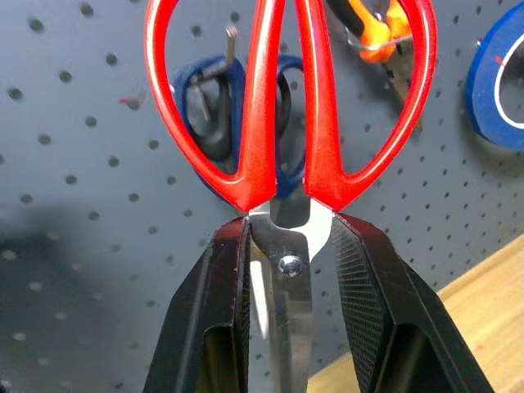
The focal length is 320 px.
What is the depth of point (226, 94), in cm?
16.2
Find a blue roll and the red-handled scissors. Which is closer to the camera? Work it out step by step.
Blue roll: pixel (494, 126), depth ≈ 24.3 cm
Red-handled scissors: pixel (290, 249), depth ≈ 10.3 cm
Depths: 10.3 < 24.3
Answer: red-handled scissors
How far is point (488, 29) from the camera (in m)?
0.25
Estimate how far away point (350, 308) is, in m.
0.09
